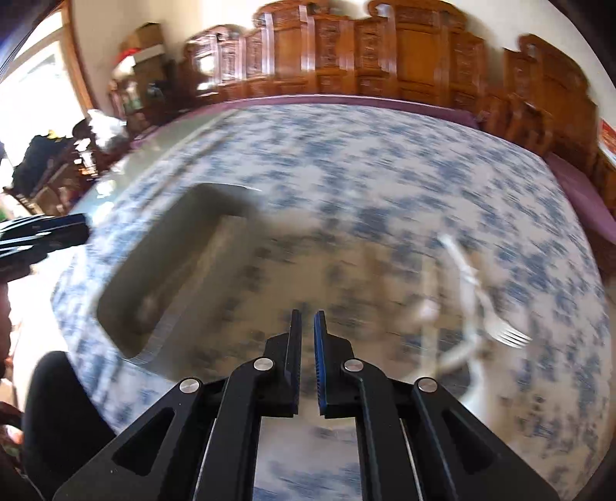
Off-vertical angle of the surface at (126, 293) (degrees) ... 4 degrees
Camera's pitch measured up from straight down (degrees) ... 40 degrees
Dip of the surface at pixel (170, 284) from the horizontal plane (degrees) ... 1 degree
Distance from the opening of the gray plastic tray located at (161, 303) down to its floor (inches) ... 2.0 inches
